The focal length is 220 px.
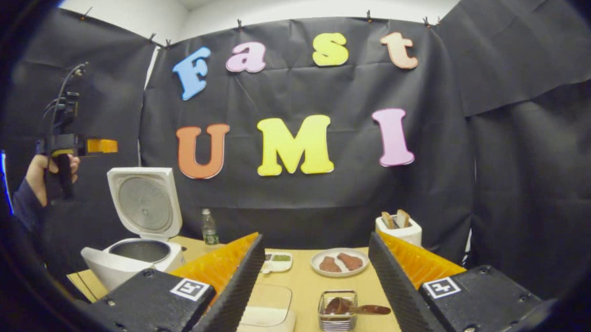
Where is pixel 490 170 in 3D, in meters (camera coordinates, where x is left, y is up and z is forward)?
(-0.897, -0.045, 0.657)

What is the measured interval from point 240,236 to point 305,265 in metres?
0.417

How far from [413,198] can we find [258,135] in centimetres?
84.2

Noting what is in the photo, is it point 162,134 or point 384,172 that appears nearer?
point 384,172

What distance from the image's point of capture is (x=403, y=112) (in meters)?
0.892

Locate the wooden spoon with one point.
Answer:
[370, 309]

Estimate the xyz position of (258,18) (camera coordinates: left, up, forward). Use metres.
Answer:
(0.280, 1.093, 1.043)

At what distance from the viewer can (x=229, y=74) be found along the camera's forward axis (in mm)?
1038

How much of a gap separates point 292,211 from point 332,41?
1.050 m

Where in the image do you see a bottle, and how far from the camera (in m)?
(210,228), 0.767 m

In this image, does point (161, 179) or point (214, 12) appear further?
point (214, 12)

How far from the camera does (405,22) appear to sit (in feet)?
2.944

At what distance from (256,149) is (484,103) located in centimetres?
116.8

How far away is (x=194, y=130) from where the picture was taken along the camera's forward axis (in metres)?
1.038

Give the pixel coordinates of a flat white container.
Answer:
(267,313)

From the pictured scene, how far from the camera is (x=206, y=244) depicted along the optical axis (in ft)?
2.502

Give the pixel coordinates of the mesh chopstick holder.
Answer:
(335, 320)

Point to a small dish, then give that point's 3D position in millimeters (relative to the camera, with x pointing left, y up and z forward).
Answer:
(277, 261), at (75, -402, 708)

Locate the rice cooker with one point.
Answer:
(123, 261)

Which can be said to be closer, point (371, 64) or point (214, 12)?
point (371, 64)

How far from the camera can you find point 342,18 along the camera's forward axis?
0.958 metres

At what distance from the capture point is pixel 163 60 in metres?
1.038

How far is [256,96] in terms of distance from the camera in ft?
3.382
